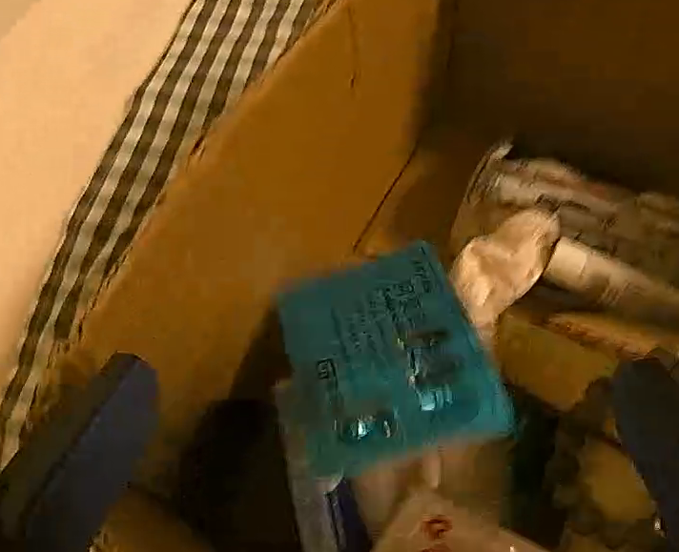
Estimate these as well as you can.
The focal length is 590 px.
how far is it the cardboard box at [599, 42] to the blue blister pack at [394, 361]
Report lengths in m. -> 0.164 m
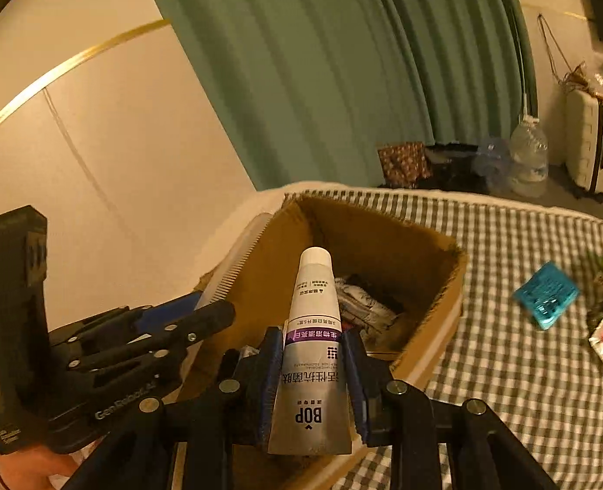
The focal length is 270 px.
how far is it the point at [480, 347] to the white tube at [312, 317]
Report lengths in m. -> 0.244 m
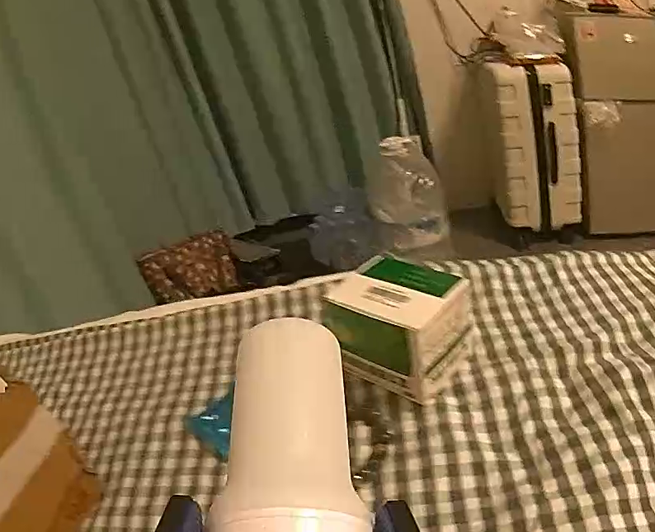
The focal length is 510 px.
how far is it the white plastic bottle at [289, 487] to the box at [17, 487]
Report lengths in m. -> 0.292 m
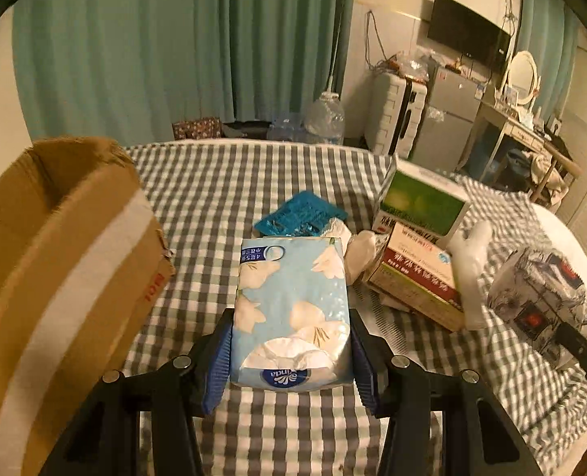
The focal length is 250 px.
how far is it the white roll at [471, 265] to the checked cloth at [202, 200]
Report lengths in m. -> 0.328 m
